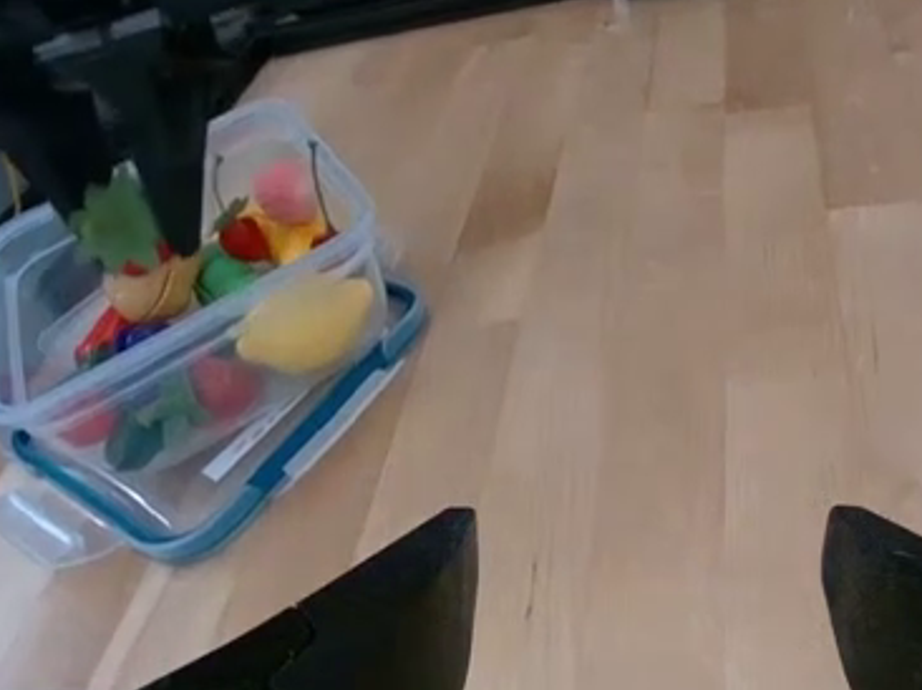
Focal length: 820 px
> In standard image coordinates, is the x value of the yellow lemon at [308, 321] less than half the image width?
Yes
> Is the yellow lemon closest to the right or left edge of the photo?
Left
